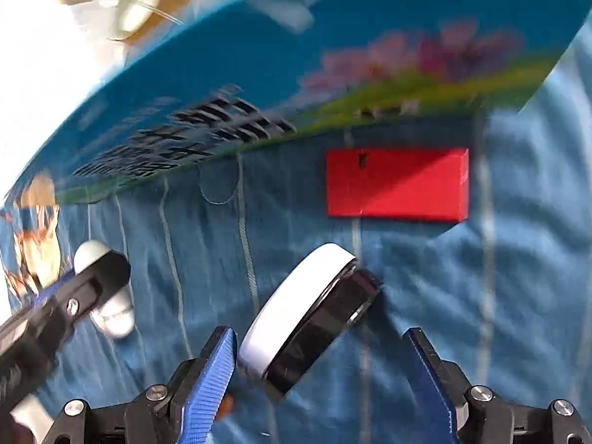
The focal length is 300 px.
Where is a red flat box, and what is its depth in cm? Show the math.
Position in the image: (397, 184)
Edge pixels: (396, 220), (397, 146)
Span in pixels = √((397 - 396)² + (220 - 146)²) = 74 px
Actual span ≈ 4.0 cm
Distance from the camera = focal length · actual span / span in pixels = 300 · 4.0 / 74 = 16.2 cm
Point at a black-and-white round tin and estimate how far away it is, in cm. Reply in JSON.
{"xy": [310, 318], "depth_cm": 11.0}
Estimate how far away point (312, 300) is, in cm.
11.0
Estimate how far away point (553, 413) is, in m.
0.059
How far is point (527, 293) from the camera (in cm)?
14.2
